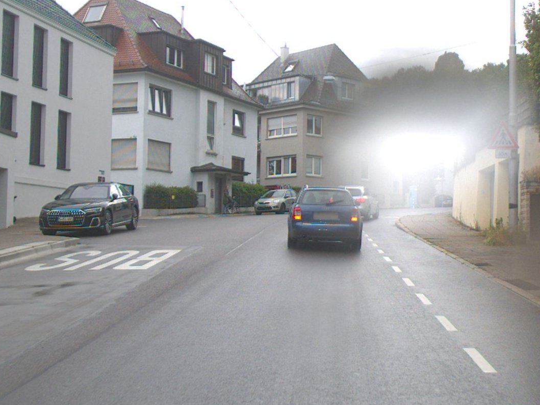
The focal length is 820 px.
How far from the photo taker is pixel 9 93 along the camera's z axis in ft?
102

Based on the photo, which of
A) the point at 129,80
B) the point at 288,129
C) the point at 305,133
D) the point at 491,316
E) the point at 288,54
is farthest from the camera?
the point at 288,54

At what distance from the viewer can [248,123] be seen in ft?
188

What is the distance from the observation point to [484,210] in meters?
27.7

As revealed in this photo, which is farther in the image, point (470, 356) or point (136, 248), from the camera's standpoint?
point (136, 248)

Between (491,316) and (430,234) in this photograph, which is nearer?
(491,316)

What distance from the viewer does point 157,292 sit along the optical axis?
1147cm

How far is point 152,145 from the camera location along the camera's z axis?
155 ft

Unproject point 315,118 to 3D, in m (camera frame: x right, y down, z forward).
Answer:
(3.56, -6.28, 64.42)

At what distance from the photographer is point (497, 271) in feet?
48.5

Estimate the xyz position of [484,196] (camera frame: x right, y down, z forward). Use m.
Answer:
(7.35, -0.18, 27.77)

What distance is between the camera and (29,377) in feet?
22.0

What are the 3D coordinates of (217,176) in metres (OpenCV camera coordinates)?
(-3.22, -1.53, 51.54)

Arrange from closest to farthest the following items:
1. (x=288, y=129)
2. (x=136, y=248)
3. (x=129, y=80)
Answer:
(x=136, y=248)
(x=129, y=80)
(x=288, y=129)

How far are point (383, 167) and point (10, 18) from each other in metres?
42.8

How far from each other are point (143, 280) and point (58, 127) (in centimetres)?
2279

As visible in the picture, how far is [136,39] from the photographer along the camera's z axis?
161 ft

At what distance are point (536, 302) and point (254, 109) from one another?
4793 centimetres

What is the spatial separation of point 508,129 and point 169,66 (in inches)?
1234

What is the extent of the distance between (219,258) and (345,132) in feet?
167

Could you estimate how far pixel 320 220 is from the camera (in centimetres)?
1799

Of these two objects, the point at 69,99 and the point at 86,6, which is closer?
the point at 69,99

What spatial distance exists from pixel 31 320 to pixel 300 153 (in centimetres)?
5459
